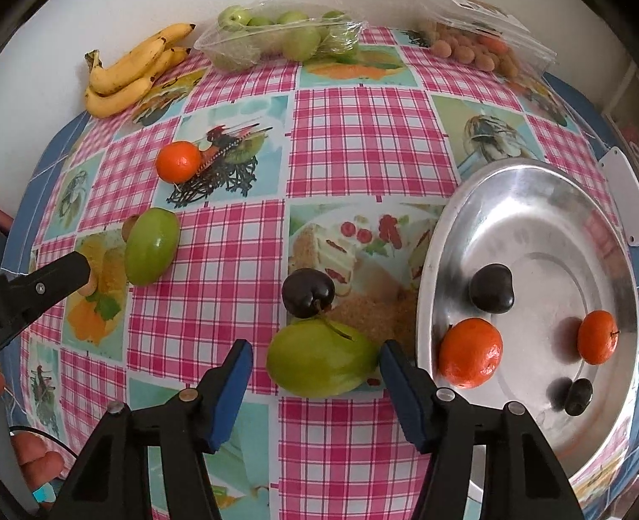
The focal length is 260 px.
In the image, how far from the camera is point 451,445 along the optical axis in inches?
1.88

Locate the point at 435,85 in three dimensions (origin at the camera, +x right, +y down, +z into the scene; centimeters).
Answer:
(11.6, -17.7, 19.7)

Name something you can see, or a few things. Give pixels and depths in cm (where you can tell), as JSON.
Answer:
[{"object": "green mango", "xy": [322, 358], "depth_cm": 10.6}, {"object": "dark plum", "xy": [308, 292], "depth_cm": 12.9}, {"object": "metal plate", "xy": [543, 186]}, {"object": "small dark fruit", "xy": [578, 397]}]

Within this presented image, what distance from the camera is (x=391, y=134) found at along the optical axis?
0.589 ft

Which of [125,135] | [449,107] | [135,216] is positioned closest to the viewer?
[135,216]

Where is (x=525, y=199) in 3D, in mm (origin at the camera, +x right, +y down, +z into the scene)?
(152, -48, 143)

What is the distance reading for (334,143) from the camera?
181 mm

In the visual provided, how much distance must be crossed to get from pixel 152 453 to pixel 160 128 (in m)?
0.308

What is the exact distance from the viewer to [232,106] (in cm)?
20.9

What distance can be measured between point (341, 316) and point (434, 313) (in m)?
0.053

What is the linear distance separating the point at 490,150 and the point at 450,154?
0.045m

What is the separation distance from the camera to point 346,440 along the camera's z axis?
0.119 m

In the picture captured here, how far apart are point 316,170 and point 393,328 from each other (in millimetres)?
117

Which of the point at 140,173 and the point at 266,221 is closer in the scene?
the point at 266,221

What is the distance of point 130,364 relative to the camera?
14.3cm

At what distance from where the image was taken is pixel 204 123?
0.682 ft

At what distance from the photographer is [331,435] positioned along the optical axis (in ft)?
0.397

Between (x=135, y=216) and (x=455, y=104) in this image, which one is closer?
(x=135, y=216)
